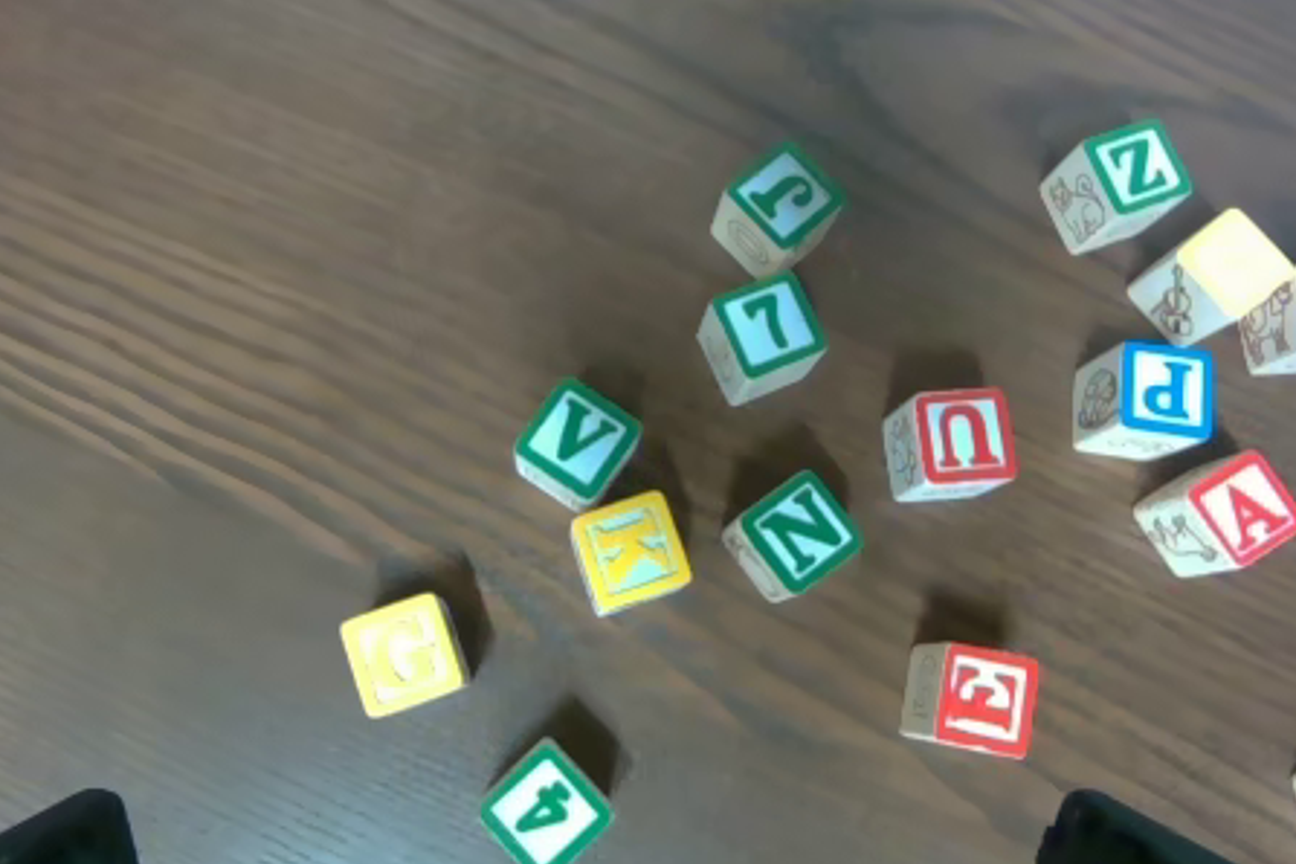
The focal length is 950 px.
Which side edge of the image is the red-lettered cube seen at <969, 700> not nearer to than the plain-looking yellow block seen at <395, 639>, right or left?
left
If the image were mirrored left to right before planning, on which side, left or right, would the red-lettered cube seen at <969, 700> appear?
left
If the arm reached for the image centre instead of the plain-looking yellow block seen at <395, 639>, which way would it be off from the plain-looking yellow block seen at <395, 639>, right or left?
right
